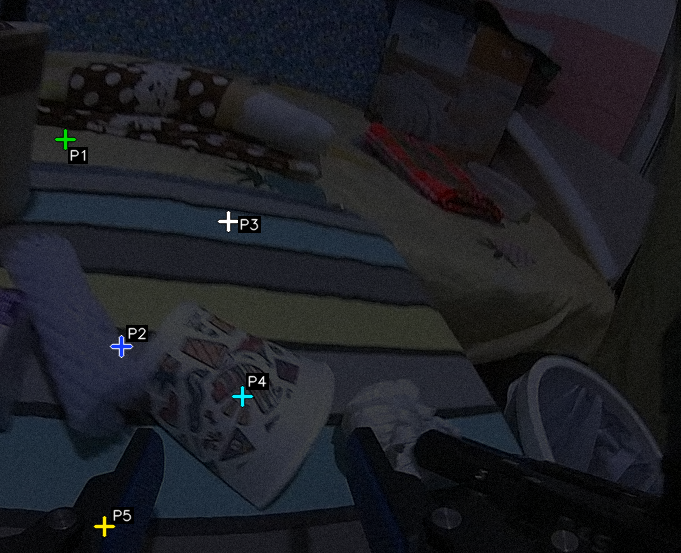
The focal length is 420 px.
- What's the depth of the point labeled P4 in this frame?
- 156 millimetres
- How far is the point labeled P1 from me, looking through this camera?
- 498 millimetres
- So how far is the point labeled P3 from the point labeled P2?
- 191 millimetres
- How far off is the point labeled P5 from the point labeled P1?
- 613 millimetres
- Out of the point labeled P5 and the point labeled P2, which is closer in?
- the point labeled P5
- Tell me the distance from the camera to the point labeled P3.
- 325 millimetres
